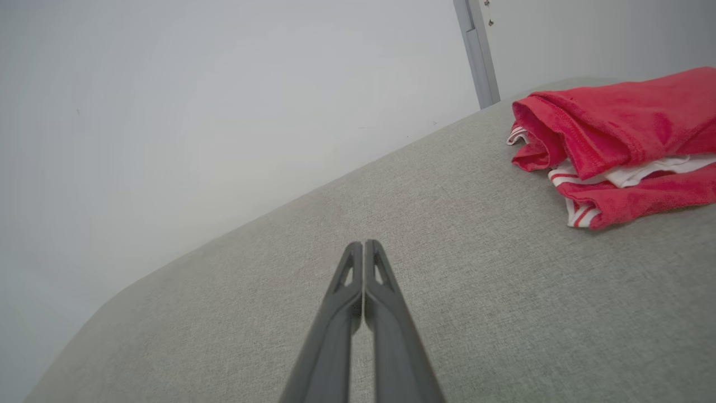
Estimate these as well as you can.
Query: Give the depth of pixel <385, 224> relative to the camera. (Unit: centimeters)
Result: 29.1 cm.
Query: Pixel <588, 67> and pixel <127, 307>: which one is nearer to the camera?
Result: Pixel <127, 307>.
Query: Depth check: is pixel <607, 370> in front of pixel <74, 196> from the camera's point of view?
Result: Yes.
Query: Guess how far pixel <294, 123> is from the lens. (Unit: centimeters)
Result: 61.1 cm.
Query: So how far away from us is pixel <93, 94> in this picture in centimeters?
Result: 53.8 cm.
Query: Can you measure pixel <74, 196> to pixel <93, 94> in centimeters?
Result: 28.5 cm.
